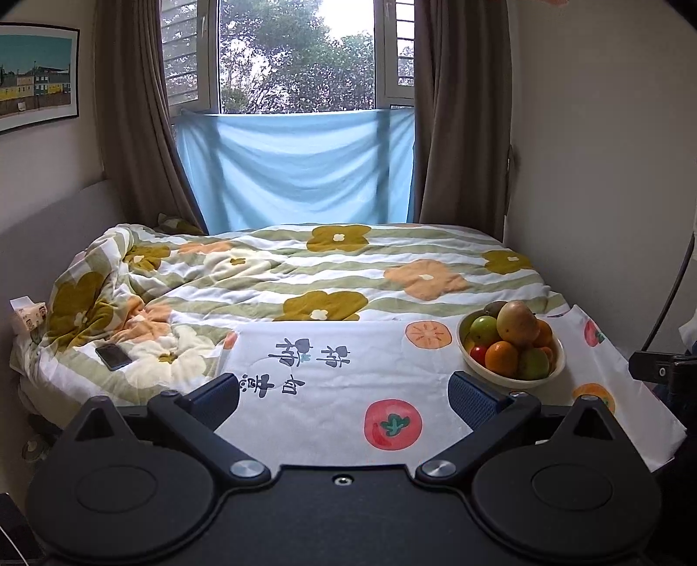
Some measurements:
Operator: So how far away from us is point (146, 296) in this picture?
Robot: 1.046 m
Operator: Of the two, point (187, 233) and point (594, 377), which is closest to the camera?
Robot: point (594, 377)
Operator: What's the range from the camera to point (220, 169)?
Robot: 1.639 m
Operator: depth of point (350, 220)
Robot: 1.843 m
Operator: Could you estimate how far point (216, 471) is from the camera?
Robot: 0.061 m
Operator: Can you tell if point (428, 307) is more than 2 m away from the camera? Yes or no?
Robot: no
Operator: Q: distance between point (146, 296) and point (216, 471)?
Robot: 1.209 m
